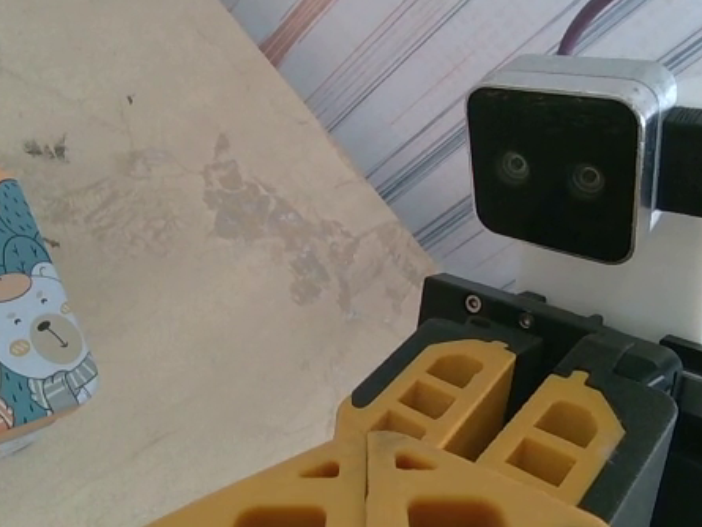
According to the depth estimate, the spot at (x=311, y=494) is 7.4 cm from the camera.
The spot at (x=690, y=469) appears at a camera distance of 14.4 cm.
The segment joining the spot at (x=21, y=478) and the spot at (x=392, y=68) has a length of 55.2 cm.
